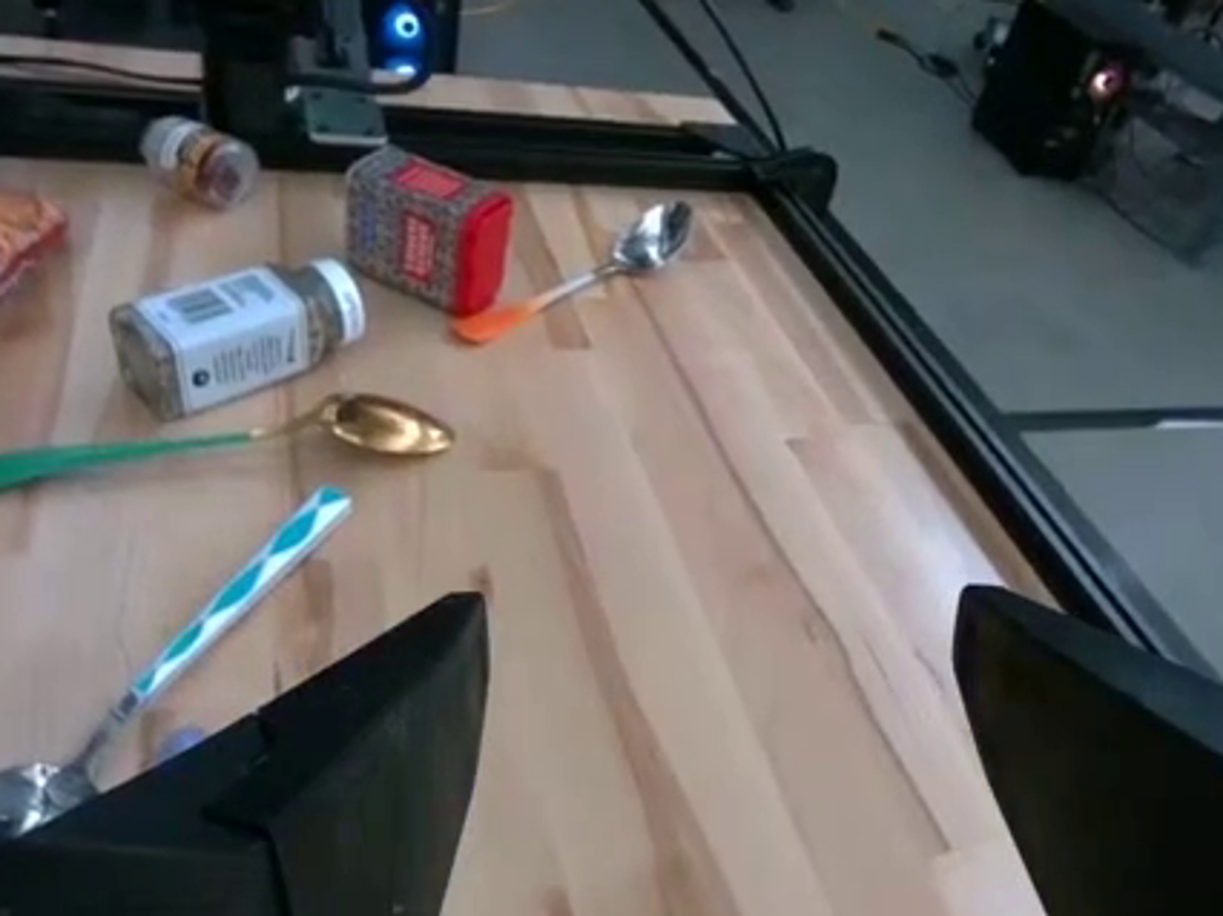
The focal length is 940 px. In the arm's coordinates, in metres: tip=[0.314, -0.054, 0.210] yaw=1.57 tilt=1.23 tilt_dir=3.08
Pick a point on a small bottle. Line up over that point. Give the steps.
Small bottle: pixel (216, 340)
Where the gripper would land: below the picture
Error right in the picture ~ -0.184 m
Error up in the picture ~ 0.290 m
Picture right, in the arm's axes = (cos(yaw), sin(yaw)) = (cos(1.57), sin(1.57)) = (0.001, 1.000)
Picture up, in the arm's axes = (-sin(yaw), cos(yaw)) = (-1.000, 0.001)
Move = error right * picture right + error up * picture up = -0.184 * (0.001, 1.000) + 0.290 * (-1.000, 0.001) = (-0.290, -0.184) m
Goal = tip + move = (0.314, -0.054) + (-0.290, -0.184) = (0.024, -0.238) m
Length of the move = sqrt((-0.290)**2 + (-0.184)**2) = 0.343 m
Lined up before moving (within 0.02 m)? 0.343 >= 0.02, so no
